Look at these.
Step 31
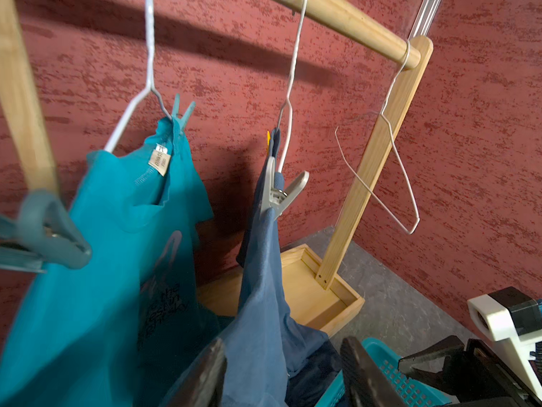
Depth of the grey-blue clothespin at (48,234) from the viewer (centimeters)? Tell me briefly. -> The depth of the grey-blue clothespin at (48,234) is 8.2 cm.
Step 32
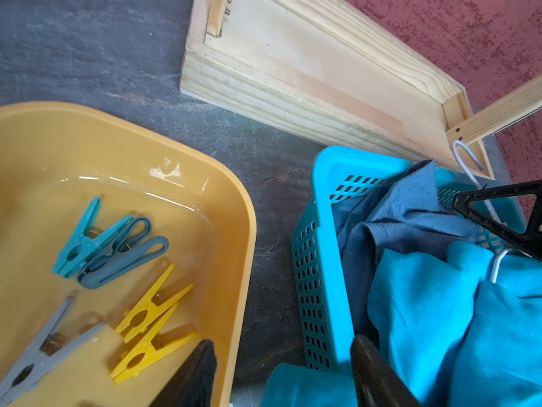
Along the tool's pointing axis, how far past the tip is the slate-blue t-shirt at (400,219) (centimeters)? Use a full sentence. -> The approach-axis offset between the TCP and the slate-blue t-shirt at (400,219) is 13.5 cm.
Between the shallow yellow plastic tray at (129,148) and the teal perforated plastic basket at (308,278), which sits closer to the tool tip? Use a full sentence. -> Relative to the fingertips, the closer of the shallow yellow plastic tray at (129,148) and the teal perforated plastic basket at (308,278) is the teal perforated plastic basket.
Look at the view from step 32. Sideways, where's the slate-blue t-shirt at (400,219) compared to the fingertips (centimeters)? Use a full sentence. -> I need to move sideways to line up with the slate-blue t-shirt at (400,219), and the move is 10.8 cm to the right.
